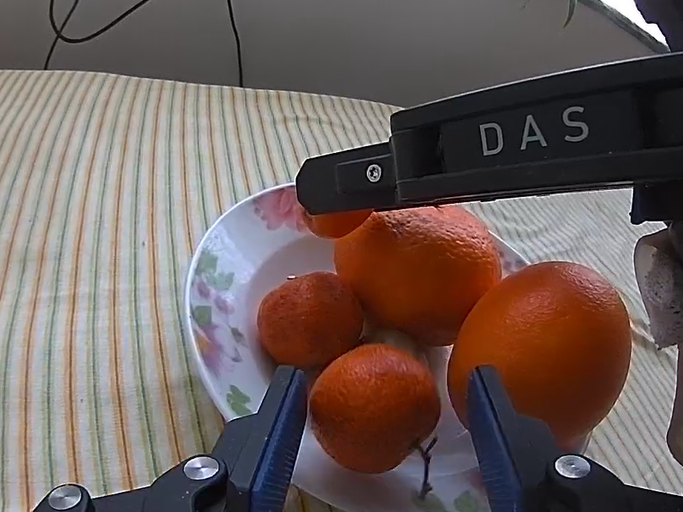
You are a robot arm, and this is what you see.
**Would you mind estimating how wide the stemmed mandarin at (373, 418) is?**
Approx. 4 centimeters.

**Who is nearer to the camera, the white floral plate at (223, 299) or the stemmed mandarin at (373, 418)?**
The stemmed mandarin.

